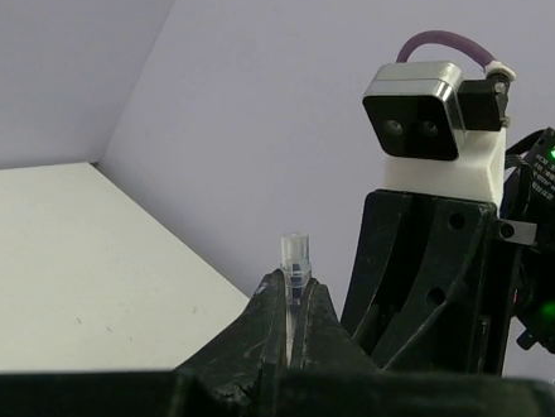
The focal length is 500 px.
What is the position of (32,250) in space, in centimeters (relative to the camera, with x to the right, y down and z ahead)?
(-31.8, 5.6, 66.6)

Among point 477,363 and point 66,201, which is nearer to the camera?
point 477,363

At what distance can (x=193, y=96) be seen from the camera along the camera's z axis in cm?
89.0

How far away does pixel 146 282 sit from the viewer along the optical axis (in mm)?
734

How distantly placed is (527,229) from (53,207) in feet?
2.34

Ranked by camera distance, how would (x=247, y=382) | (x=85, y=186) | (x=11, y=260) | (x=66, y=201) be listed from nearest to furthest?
(x=247, y=382), (x=11, y=260), (x=66, y=201), (x=85, y=186)

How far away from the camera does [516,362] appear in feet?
2.38

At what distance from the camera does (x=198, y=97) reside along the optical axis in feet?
2.91

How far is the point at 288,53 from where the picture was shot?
80.5 cm

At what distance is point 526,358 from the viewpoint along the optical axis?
2.352ft

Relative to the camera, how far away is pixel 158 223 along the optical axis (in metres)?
0.89

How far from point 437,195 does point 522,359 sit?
0.62 meters

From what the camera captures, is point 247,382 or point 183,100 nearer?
point 247,382

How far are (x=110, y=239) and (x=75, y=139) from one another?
0.778 ft

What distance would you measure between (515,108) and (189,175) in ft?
1.81

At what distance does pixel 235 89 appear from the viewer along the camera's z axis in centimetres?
85.3

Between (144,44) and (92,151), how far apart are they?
0.741 feet

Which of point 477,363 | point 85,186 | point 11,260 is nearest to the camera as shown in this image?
point 477,363

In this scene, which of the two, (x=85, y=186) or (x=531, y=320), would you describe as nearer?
(x=531, y=320)

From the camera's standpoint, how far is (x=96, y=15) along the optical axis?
30.14 inches

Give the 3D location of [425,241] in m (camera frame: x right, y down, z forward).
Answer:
(0.066, 0.015, 0.216)

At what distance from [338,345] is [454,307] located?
0.13 meters

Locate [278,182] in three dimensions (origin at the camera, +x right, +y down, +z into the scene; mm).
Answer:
(3, -43, 847)
